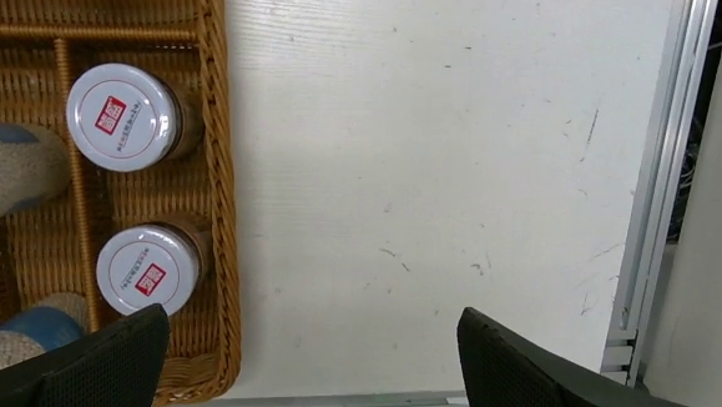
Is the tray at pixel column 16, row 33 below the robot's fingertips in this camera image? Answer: no
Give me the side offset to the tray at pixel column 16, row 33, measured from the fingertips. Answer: left: 19.2 centimeters
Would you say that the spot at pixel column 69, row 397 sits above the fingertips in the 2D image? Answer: no
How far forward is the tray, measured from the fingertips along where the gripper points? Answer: 22.0 centimeters
